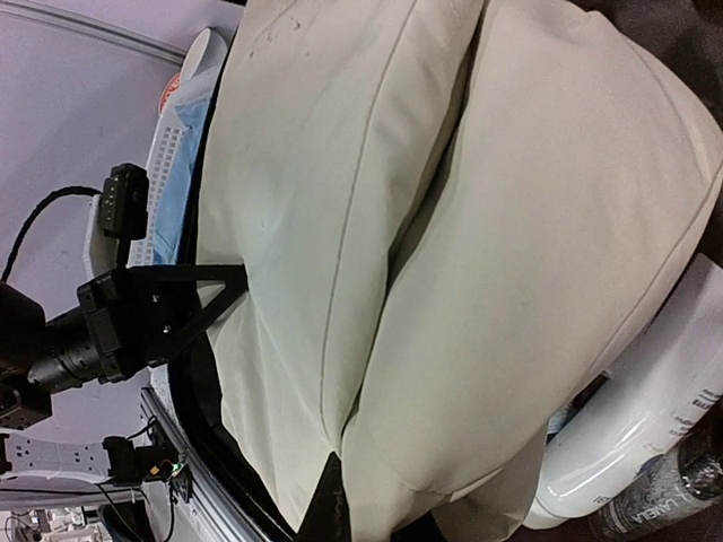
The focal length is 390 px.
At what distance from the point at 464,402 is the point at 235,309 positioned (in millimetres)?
195

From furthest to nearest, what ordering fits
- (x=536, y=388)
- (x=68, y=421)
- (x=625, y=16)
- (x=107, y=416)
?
(x=107, y=416)
(x=68, y=421)
(x=625, y=16)
(x=536, y=388)

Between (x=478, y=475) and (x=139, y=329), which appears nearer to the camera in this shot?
(x=478, y=475)

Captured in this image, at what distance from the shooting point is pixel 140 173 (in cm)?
24.0

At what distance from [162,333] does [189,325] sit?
0.019 metres

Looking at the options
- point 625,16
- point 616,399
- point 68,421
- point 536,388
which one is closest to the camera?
point 536,388

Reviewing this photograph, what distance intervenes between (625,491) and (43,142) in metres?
0.894

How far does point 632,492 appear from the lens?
0.408 ft

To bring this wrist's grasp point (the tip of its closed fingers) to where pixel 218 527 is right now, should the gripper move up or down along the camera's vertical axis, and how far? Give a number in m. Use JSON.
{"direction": "down", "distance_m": 0.345}

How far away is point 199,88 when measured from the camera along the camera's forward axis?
39.9cm

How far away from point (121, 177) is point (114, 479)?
1.786ft

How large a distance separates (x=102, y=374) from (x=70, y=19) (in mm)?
707

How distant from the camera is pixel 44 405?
0.221 meters

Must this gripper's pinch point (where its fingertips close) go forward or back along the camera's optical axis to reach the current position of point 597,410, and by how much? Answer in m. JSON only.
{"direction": "forward", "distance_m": 0.041}

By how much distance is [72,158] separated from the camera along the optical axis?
57.5 centimetres

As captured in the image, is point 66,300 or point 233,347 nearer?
point 233,347

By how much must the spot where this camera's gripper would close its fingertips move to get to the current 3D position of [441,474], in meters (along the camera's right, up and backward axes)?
(0.014, 0.011, 0.025)

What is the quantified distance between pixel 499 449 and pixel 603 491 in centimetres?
11.3

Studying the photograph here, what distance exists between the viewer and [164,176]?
0.517 meters

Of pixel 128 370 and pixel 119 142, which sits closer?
pixel 128 370

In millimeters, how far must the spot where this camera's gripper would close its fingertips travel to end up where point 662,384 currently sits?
111

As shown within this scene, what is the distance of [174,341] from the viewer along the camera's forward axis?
0.221 metres

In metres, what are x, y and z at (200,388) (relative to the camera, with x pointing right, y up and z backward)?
(-0.144, -0.106, -0.308)

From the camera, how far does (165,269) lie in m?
0.223

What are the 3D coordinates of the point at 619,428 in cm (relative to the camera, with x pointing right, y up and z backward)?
(10.2, -6.3, -12.0)

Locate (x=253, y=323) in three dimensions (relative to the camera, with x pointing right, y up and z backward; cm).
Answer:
(-6.5, -3.2, -22.1)

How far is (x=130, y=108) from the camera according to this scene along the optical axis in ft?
2.089
